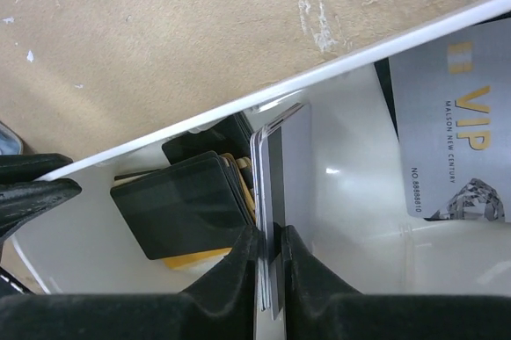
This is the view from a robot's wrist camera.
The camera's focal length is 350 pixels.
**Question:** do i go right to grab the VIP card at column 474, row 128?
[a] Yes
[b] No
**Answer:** [a]

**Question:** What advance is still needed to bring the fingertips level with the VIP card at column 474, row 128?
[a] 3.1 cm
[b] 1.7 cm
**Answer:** [a]

